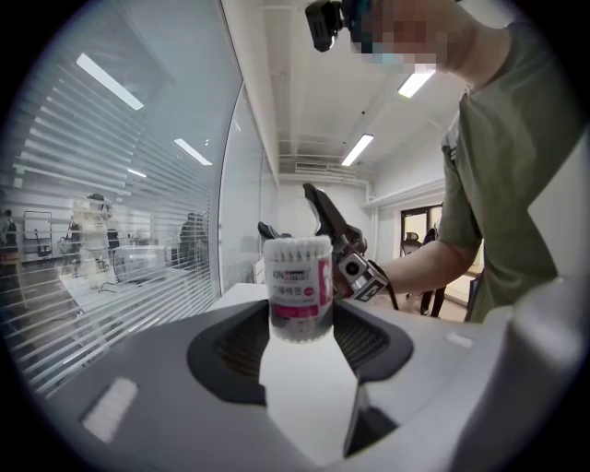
the container observed depth:
0.08 m
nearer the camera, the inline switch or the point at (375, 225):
not visible
